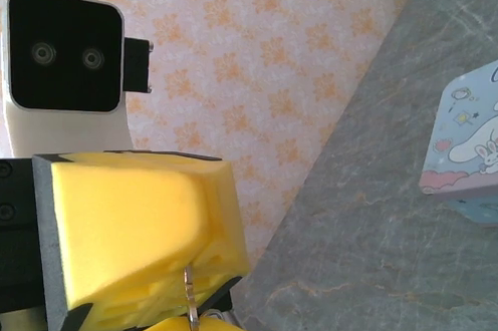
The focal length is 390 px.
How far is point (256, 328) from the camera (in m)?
0.623
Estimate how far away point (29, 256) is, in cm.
13.4
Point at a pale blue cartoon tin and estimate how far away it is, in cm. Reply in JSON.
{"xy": [468, 171], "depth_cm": 31.7}
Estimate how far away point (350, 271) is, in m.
0.493
